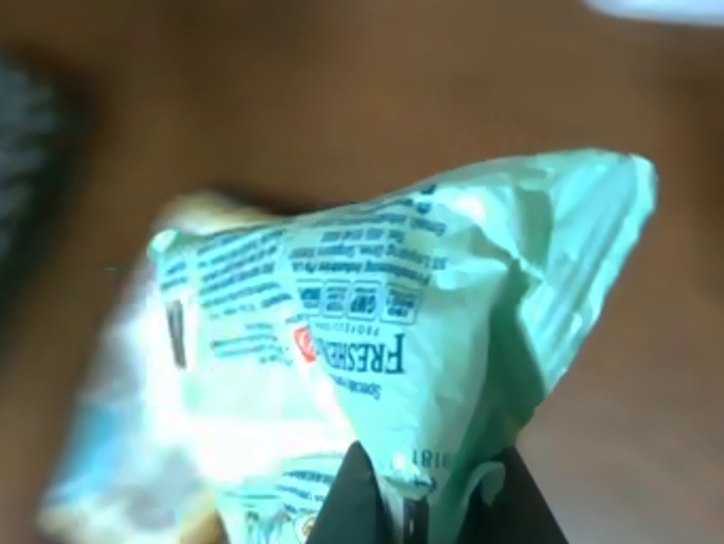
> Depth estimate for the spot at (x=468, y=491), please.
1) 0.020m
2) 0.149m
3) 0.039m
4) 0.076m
4)
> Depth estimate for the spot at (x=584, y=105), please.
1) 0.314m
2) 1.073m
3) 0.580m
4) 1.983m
1)
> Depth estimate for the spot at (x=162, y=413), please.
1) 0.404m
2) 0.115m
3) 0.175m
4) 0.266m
1)
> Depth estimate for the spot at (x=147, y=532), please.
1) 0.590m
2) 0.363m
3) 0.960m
2)
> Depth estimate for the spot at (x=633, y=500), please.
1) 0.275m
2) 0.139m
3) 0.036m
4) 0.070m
1)
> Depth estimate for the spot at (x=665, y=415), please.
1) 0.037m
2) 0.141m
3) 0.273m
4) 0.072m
3)
